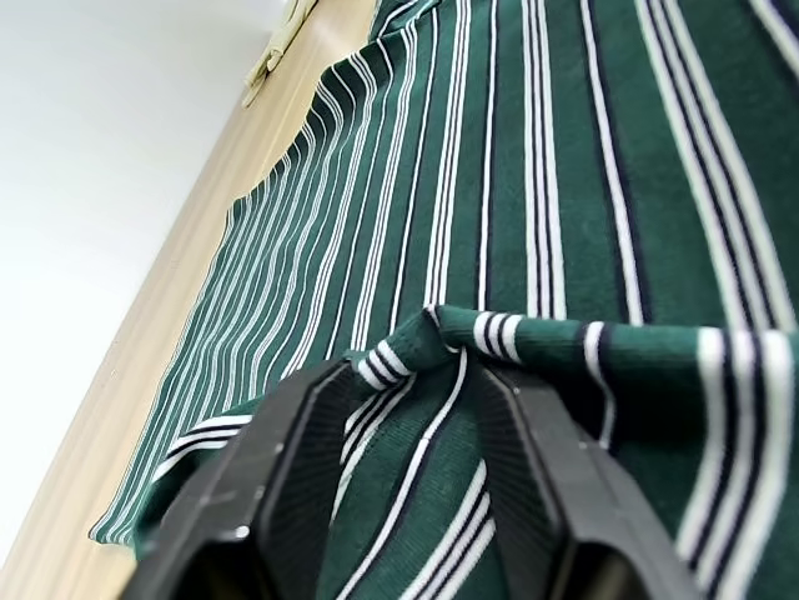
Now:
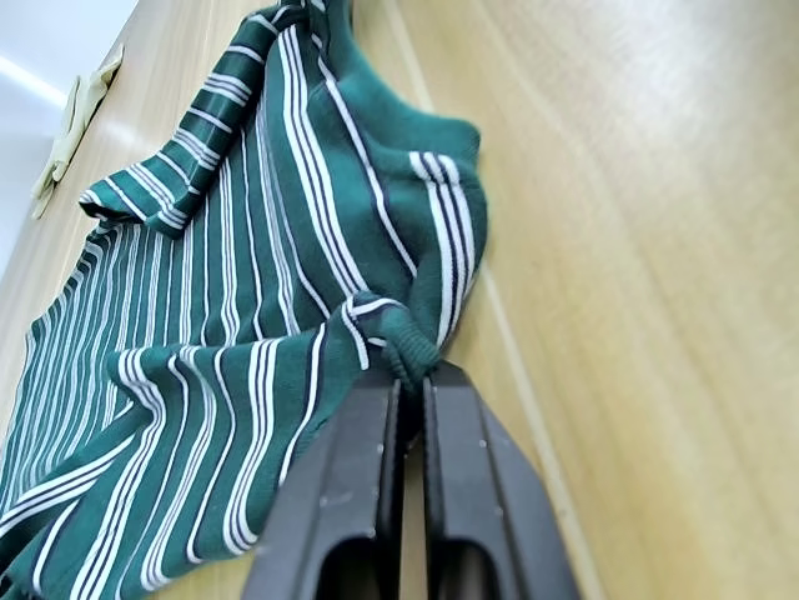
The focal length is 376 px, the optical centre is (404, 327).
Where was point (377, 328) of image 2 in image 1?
moved
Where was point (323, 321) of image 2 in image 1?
moved
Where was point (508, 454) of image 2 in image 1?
on the gripper
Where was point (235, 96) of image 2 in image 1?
out of view
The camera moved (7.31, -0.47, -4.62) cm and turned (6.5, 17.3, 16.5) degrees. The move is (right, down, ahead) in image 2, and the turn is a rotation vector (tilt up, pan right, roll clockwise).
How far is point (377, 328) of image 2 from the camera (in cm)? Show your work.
Match in image 1: it moved, so can't triangulate
Depth ≈ 9.6 cm
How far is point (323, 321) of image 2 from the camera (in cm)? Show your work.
Match in image 1: it moved, so can't triangulate
Depth ≈ 11.6 cm
